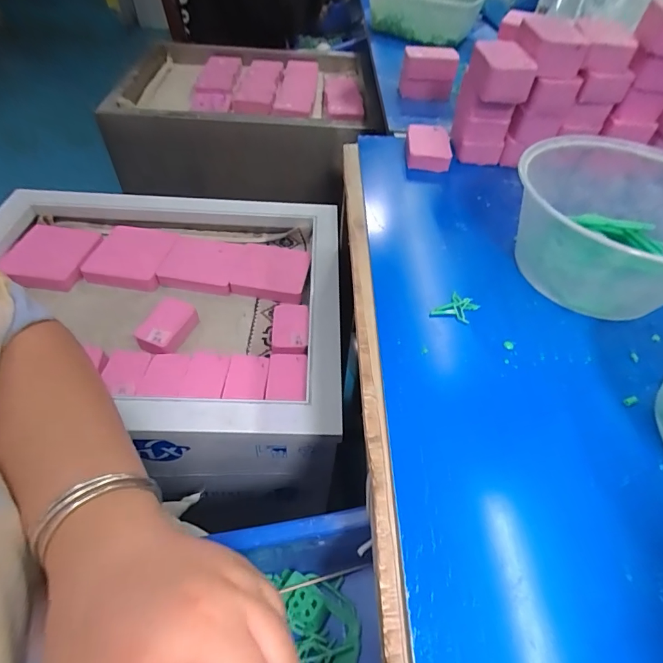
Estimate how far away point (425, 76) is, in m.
0.559
